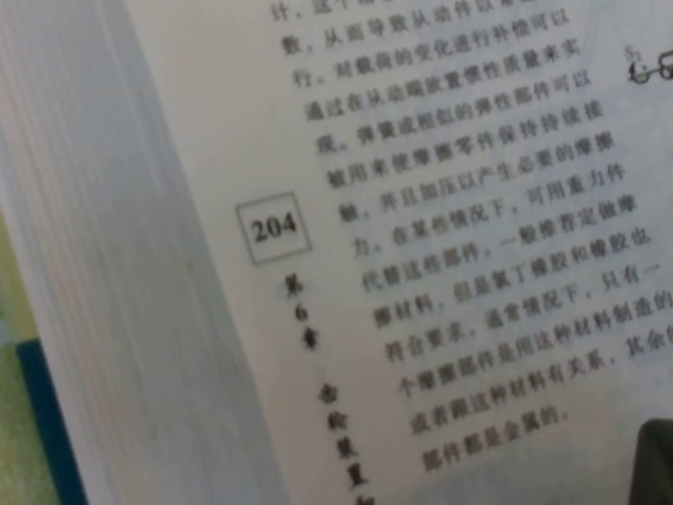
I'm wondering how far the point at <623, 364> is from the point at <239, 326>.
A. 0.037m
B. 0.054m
B
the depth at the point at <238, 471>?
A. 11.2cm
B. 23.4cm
A
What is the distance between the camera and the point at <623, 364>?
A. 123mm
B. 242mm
A
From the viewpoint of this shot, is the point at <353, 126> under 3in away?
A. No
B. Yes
A
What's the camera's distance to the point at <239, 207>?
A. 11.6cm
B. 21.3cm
A
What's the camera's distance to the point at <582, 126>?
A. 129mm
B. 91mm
A
